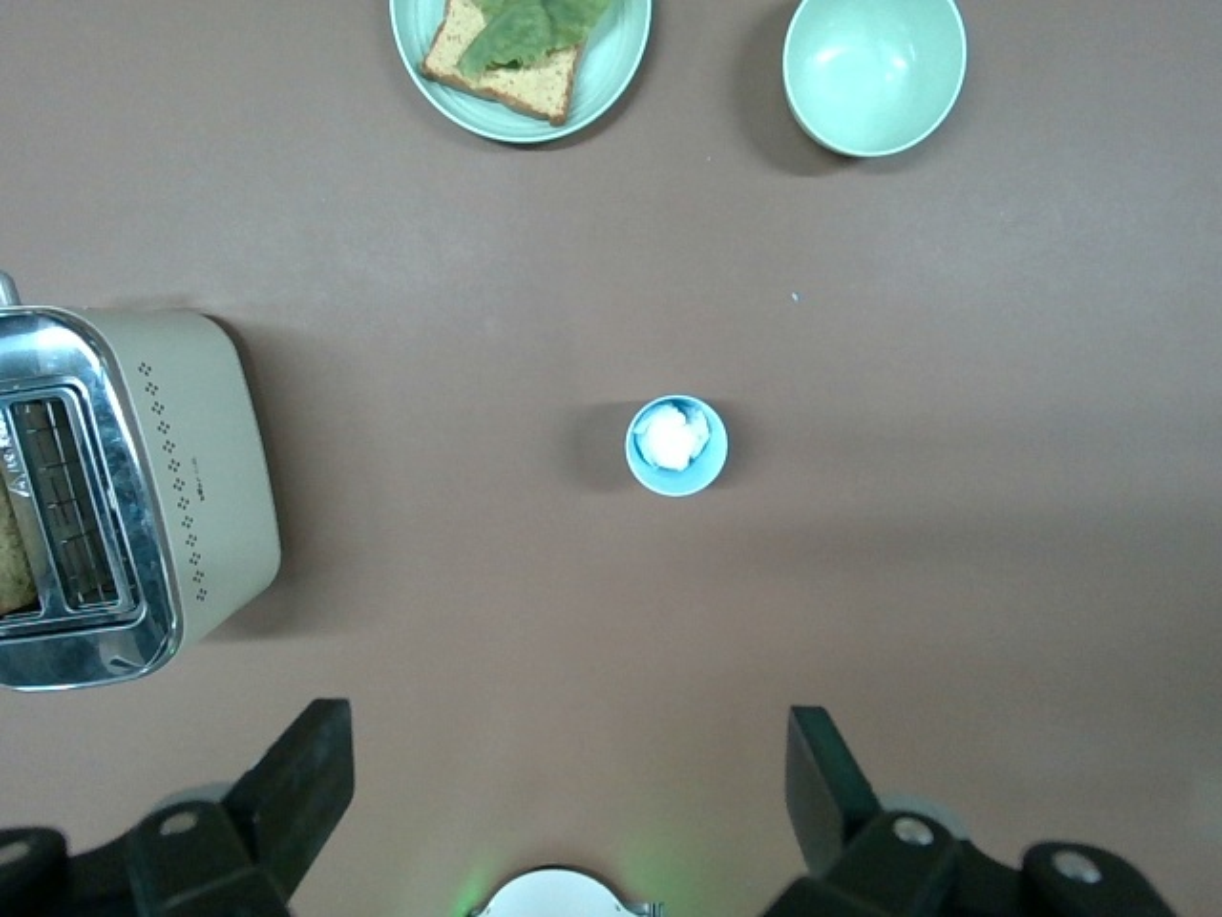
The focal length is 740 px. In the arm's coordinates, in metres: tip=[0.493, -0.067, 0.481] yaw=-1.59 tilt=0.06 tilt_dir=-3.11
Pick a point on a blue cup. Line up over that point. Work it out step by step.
Blue cup: at (669, 482)
Spot straight below the gripper: (603, 456)
Gap right in the picture: about 0.053 m
Gap up in the picture: about -0.014 m
Picture right, in the arm's axes = (cos(yaw), sin(yaw)) = (cos(-1.59), sin(-1.59)) = (-0.019, -1.000)
Picture up, in the arm's axes = (-sin(yaw), cos(yaw)) = (1.000, -0.019)
Move = gap right * picture right + gap up * picture up = 0.053 * (-0.019, -1.000) + (-0.014) * (1.000, -0.019) = (-0.015, -0.053) m
Target = tip + move = (0.493, -0.067) + (-0.015, -0.053) = (0.478, -0.120) m
Distance to move = sqrt((-0.015)^2 + (-0.053)^2) = 0.055 m
Lined up already (within 0.02 m)? 0.055 >= 0.02, so no
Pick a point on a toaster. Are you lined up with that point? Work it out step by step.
Toaster: at (134, 467)
Spot straight below the gripper: (603, 456)
Gap right in the picture: about -0.296 m
Gap up in the picture: about 0.023 m
Picture right, in the arm's axes = (cos(yaw), sin(yaw)) = (cos(-1.59), sin(-1.59)) = (-0.019, -1.000)
Picture up, in the arm's axes = (-sin(yaw), cos(yaw)) = (1.000, -0.019)
Move = gap right * picture right + gap up * picture up = -0.296 * (-0.019, -1.000) + 0.023 * (1.000, -0.019) = (0.029, 0.296) m
Target = tip + move = (0.493, -0.067) + (0.029, 0.296) = (0.522, 0.229) m
Distance to move = sqrt(0.029^2 + 0.296^2) = 0.297 m
Lined up (within 0.02 m)? 0.297 >= 0.02, so no
